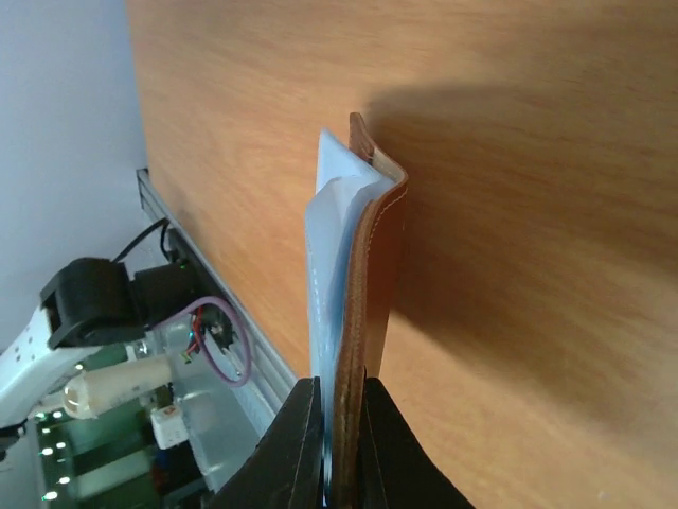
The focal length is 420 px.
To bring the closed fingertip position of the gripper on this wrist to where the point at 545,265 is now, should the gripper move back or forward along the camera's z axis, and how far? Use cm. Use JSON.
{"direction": "forward", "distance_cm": 3.4}

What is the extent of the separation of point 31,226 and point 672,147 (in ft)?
2.598

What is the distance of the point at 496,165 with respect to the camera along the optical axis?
0.136 m

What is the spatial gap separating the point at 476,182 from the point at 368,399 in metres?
0.094

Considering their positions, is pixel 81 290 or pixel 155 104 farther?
pixel 155 104

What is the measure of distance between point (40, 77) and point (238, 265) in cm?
46.3

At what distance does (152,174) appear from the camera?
618 mm

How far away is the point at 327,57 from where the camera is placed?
7.81 inches

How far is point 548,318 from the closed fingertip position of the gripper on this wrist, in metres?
0.078

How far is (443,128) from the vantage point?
151mm

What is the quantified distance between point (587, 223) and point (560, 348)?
42mm

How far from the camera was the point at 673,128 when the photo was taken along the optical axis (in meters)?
0.095

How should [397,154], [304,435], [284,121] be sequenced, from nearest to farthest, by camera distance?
[304,435], [397,154], [284,121]

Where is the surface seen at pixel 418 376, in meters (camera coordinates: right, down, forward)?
(0.039, 0.058, 0.194)

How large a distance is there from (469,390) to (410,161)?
0.096 m

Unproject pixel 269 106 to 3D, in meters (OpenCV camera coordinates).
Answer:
(-0.041, -0.090, 0.258)

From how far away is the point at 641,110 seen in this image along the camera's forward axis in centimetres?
9.9

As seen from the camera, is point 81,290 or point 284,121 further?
point 81,290

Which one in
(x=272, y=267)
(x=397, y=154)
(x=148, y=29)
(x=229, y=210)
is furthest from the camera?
(x=148, y=29)

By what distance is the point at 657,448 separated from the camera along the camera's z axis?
11.3cm

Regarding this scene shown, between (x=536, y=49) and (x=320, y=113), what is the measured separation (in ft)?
0.386

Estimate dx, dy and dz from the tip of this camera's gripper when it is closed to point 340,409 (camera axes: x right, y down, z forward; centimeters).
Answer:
(0.0, -0.8, -2.8)

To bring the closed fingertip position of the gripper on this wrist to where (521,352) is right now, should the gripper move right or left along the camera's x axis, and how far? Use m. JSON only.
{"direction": "right", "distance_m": 0.064}

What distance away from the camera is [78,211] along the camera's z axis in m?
0.684

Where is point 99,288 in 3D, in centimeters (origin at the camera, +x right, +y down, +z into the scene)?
(-23.4, 3.7, 40.9)

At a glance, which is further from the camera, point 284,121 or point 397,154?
point 284,121

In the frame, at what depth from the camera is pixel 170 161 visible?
0.512 meters
